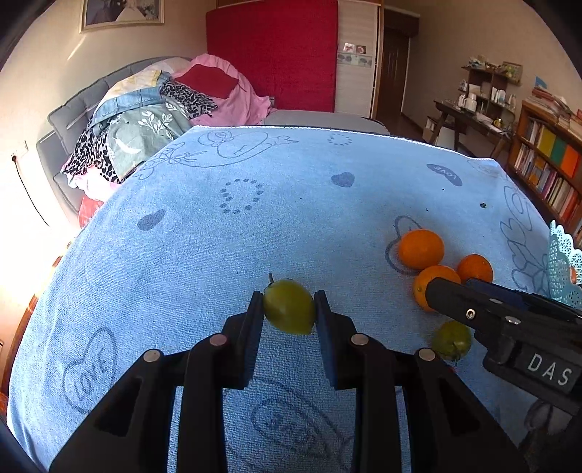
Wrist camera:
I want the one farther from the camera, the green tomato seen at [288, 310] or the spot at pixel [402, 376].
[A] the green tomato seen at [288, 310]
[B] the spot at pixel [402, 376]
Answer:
[A]
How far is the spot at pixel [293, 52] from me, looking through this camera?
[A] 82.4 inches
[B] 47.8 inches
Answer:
[A]
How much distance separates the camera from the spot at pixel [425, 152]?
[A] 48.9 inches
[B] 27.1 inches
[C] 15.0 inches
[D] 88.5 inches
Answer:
[C]
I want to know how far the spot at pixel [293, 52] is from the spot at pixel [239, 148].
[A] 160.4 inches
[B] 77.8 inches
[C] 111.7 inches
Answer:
[C]
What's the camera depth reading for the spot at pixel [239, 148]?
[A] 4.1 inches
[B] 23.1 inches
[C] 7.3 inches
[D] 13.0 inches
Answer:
[D]
